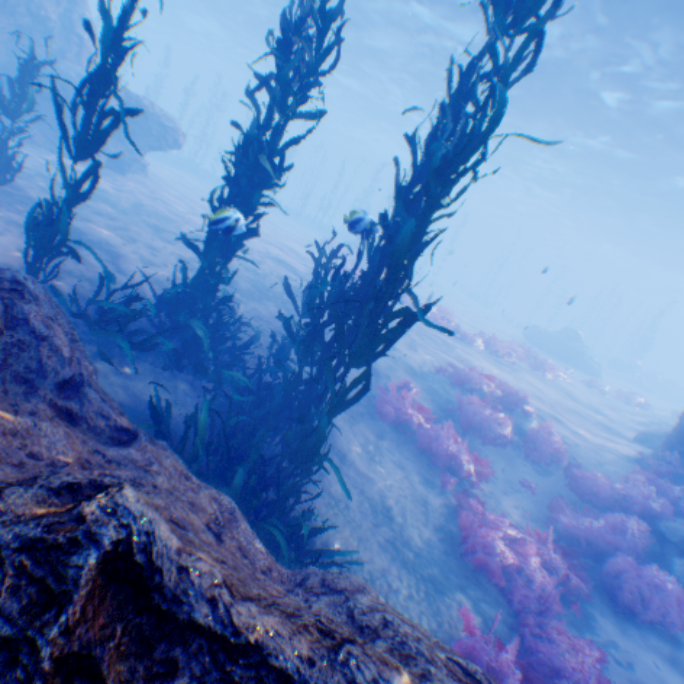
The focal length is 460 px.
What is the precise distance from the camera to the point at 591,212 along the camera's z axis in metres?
45.7

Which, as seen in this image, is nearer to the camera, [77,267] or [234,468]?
[234,468]

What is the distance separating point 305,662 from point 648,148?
104 feet

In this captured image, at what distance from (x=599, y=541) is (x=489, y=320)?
2702 cm

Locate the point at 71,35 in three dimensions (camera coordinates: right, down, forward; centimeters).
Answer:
(-1043, -1184, 1681)

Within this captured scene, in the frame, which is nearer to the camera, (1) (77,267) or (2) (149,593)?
(2) (149,593)

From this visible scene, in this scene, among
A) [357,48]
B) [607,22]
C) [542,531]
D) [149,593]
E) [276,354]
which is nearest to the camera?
[149,593]

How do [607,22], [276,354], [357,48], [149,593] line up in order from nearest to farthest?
[149,593] < [276,354] < [607,22] < [357,48]

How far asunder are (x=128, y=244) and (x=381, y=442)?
22.5ft

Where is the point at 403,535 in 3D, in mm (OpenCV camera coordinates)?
(936, 2972, 7395)

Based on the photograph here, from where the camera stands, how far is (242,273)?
12364mm

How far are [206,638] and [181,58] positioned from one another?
8546 cm

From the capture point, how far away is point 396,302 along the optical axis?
5.83 metres

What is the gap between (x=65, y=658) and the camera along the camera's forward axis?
1556 mm

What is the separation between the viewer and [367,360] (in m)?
5.79

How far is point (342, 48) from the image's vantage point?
32232 mm

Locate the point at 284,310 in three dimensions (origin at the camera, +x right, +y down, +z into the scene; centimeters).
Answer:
(-149, -82, 1181)

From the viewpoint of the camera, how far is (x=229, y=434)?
6.55 meters

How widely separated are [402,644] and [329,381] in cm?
333

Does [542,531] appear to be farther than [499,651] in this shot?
Yes

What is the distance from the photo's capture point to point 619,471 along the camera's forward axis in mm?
11292

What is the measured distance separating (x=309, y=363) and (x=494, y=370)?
10.4 meters

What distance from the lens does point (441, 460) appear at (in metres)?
9.68
